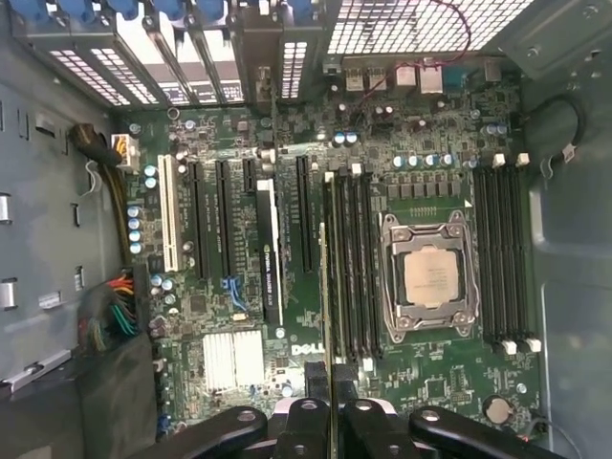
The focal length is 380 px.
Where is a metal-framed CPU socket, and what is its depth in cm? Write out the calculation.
Pixel: (429, 277)
Edges: (426, 225), (431, 328)
Size in the image = √((431 - 426)² + (328 - 225)²) = 103 px
Actual size ≈ 8.2 cm
Depth = focal length × actual size / size in the image = 380 × 8.2 / 103 = 30.3 cm
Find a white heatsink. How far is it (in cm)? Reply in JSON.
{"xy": [231, 359], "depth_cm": 28.4}
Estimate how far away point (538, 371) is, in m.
0.312
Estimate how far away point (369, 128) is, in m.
0.301
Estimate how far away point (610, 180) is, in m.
0.238
